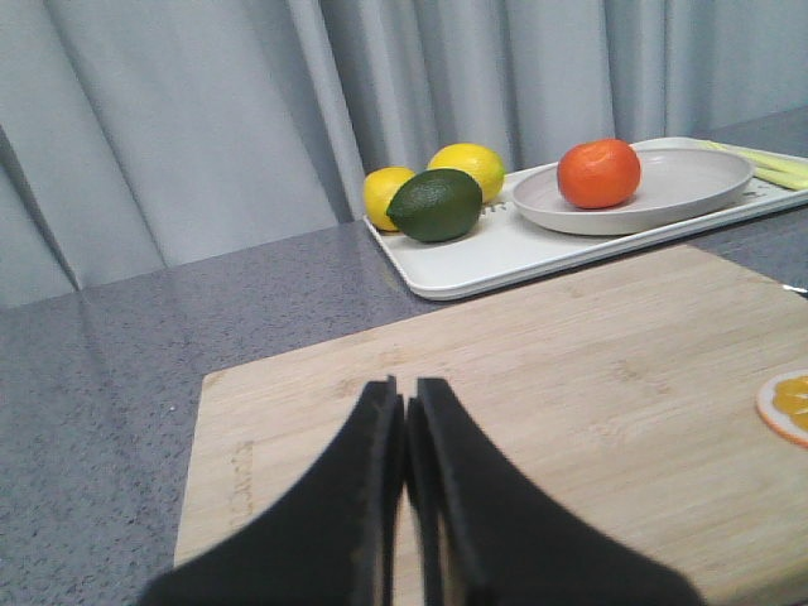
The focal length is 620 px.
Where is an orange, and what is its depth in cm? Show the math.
Position in the image: (599, 171)
Opposite edges: (559, 182), (639, 166)
Size in the image = √((639 − 559)² + (182 − 166)²) = 82 px
Actual size ≈ 6.8 cm
Depth = focal length × actual size / size in the image = 620 × 6.8 / 82 = 51.4 cm
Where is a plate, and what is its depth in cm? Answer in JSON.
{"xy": [686, 183], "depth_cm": 58.3}
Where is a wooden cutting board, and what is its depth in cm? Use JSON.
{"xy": [612, 378], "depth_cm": 29.3}
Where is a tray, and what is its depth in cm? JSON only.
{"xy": [506, 251], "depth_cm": 51.2}
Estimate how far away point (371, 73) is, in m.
0.681
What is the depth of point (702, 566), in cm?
19.2
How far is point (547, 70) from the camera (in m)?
0.718
